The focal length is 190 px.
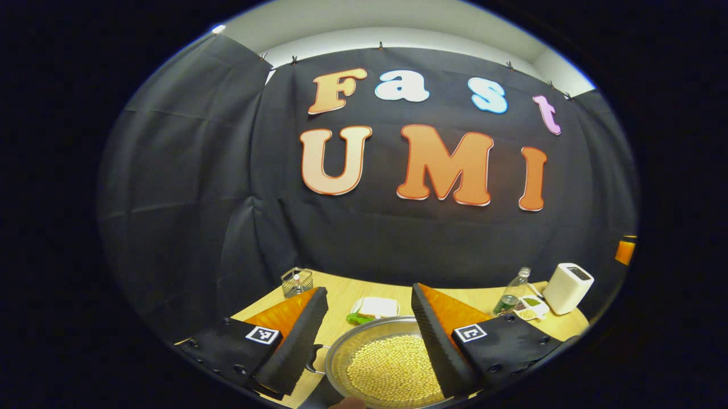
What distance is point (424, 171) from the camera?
1.853 ft

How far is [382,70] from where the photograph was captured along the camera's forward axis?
0.569 metres

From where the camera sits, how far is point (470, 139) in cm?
50.3

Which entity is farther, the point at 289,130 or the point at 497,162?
the point at 289,130

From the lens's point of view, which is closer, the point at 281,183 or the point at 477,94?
the point at 477,94

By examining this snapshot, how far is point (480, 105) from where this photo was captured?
18.58 inches

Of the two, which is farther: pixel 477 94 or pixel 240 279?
pixel 240 279

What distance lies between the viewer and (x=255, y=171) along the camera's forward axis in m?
0.749

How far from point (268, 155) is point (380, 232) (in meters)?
0.629

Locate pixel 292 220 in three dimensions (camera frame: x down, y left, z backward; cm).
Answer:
(7.3, 30.4, -75.0)

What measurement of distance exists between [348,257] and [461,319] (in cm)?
66.1

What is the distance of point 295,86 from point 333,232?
0.815 meters

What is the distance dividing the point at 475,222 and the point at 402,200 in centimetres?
27.9

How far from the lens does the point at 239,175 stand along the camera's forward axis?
0.713m

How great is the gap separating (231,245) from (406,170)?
0.820 metres

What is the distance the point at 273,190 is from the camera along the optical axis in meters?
0.753

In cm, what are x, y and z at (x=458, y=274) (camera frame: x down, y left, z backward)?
(31.1, -37.8, -59.8)

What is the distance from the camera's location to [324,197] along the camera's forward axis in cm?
68.4

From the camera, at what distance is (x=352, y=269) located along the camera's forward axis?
27.87 inches

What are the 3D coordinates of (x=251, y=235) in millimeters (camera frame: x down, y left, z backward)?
(166, 540, -756)

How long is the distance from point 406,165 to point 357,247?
1.267ft
